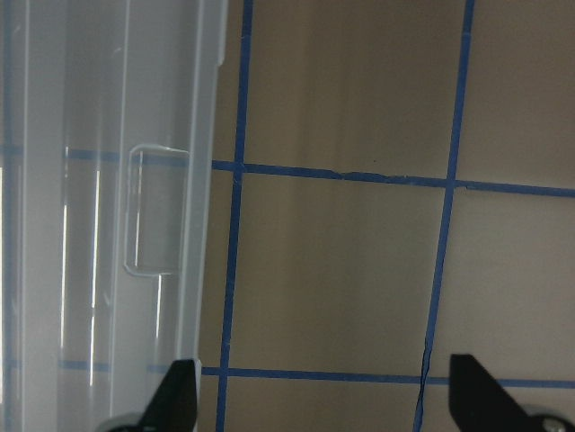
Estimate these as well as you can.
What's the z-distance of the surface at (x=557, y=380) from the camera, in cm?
Around 51.7 cm.
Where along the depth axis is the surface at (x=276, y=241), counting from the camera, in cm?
I'd estimate 47.1 cm.
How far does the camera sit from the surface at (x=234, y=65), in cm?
Maybe 44.1 cm.
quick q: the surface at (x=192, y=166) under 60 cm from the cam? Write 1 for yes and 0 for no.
1
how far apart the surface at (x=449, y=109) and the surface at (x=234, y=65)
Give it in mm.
Roughly 239 mm in a straight line.
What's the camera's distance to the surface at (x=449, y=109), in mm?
Looks like 460 mm.
